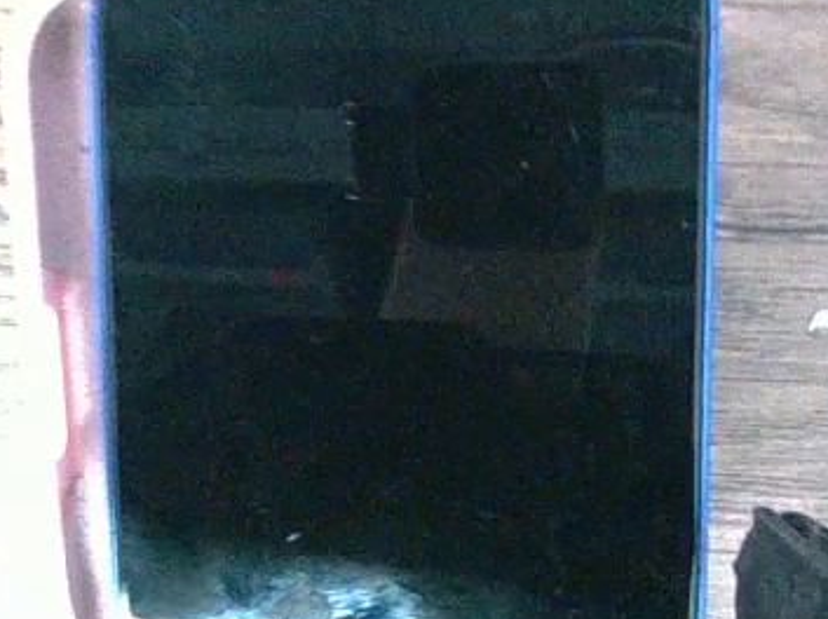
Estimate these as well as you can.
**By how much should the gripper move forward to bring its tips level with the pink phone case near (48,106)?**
about 5.0 cm

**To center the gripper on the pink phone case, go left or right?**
left

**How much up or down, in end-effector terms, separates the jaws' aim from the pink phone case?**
up by 3.4 cm

